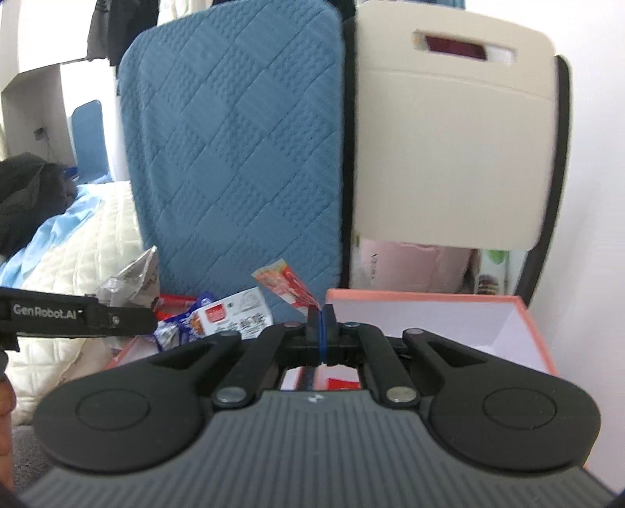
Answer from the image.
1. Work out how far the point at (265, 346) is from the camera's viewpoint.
About 8.0 cm from the camera.
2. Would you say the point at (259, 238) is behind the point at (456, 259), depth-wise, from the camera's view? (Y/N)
N
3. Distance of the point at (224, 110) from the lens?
32.8 cm.
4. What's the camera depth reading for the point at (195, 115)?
Looks like 33.9 cm.
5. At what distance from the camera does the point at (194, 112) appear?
It's about 33.7 cm away.
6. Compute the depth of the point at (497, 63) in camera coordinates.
26.8 cm, roughly.
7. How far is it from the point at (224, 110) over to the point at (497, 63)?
It's about 36.9 cm.
